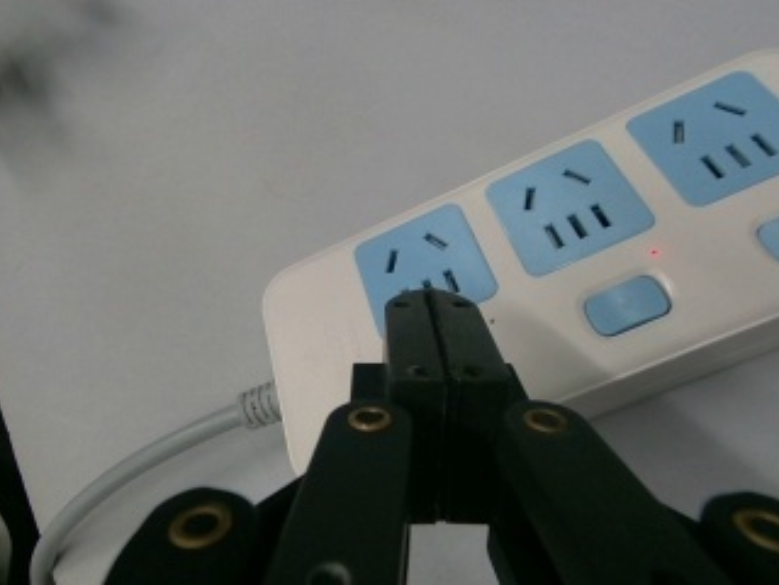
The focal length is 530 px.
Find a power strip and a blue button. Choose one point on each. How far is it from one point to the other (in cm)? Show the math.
Power strip: pixel (670, 242), depth ≈ 12.6 cm
Blue button: pixel (631, 303), depth ≈ 12.3 cm
Offset in the image plane ≈ 1.8 cm
Depth offset = 12.6 - 12.3 = 0.3 cm
Straight-line distance = sqrt(offset in the image plane^2 + depth offset^2) = sqrt(1.8^2 + 0.3^2) = 1.8 cm
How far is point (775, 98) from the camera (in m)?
0.133
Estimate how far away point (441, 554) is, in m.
0.139
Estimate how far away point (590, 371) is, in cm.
12.0
